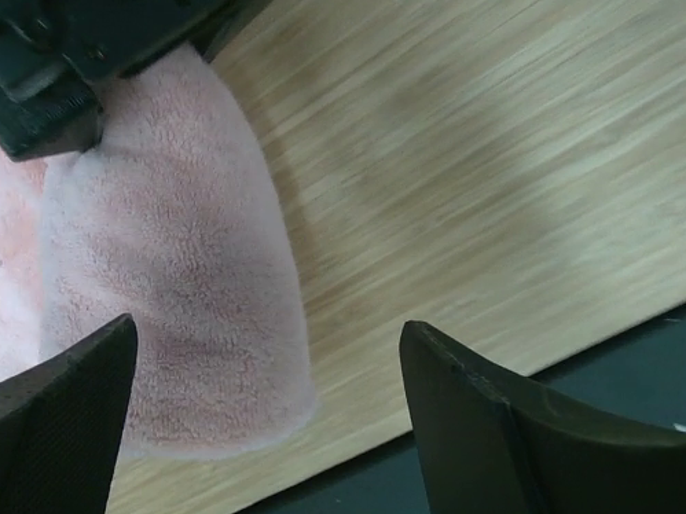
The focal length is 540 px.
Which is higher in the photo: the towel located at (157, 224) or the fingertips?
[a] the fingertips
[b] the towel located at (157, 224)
[b]
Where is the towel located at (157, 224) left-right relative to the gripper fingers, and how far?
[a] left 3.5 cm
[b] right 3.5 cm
[a]
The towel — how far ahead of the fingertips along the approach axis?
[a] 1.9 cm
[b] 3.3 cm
[b]
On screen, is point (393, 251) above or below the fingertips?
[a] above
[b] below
[a]
